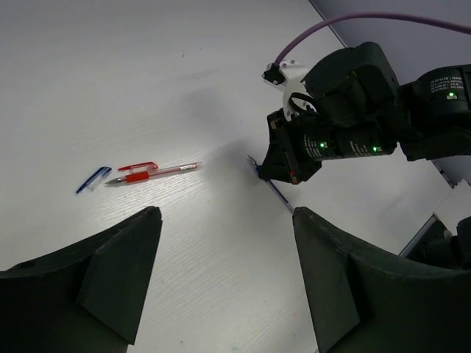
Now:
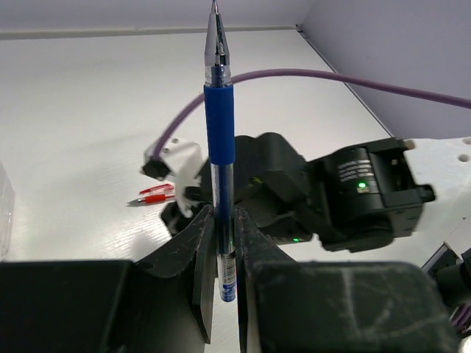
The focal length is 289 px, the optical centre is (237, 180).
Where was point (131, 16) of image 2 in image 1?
out of view
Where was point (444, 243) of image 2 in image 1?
[434, 214]
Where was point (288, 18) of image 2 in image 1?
out of view
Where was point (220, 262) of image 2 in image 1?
moved
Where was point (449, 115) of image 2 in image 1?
hidden
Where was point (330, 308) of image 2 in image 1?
on the gripper
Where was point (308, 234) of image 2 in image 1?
moved
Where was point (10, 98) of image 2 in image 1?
out of view
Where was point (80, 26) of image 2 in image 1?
out of view
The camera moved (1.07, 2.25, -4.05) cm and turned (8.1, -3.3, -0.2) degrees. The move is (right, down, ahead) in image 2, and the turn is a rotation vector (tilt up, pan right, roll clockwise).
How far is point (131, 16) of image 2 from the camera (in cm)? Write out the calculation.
In image 1: out of view, so can't triangulate
Estimated depth: about 61.1 cm
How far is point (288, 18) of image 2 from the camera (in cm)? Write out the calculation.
In image 1: out of view, so can't triangulate
Estimated depth: about 87.4 cm
